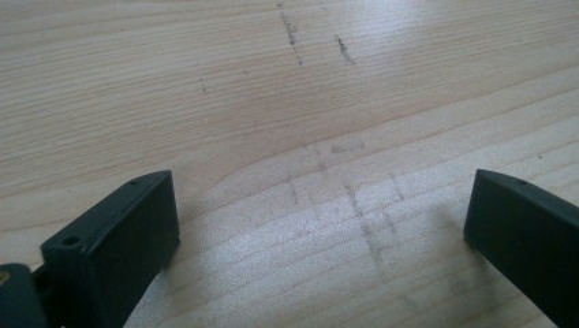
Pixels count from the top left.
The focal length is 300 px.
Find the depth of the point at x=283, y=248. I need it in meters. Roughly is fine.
Looks like 0.10 meters.
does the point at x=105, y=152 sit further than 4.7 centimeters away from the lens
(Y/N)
Y
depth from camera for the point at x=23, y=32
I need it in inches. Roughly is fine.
It's roughly 5 inches from the lens.
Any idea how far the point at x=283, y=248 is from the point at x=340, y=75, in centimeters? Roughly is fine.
Somewhere around 8 centimeters.
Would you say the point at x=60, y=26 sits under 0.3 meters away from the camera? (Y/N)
Y
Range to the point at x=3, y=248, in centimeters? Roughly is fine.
Roughly 10 centimeters.
